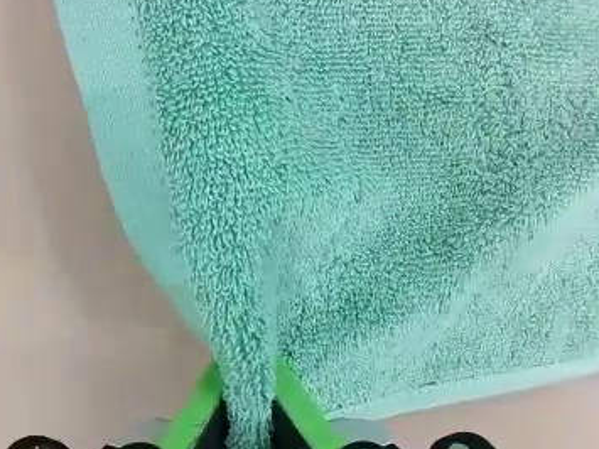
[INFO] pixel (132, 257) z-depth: 168 millimetres.
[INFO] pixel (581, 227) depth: 175 millimetres.
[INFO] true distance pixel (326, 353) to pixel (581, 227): 86 millimetres.
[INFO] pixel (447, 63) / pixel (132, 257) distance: 101 millimetres.
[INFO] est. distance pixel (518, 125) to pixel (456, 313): 57 millimetres.
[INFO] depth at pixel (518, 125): 162 millimetres.
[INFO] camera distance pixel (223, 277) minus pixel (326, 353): -33 millimetres.
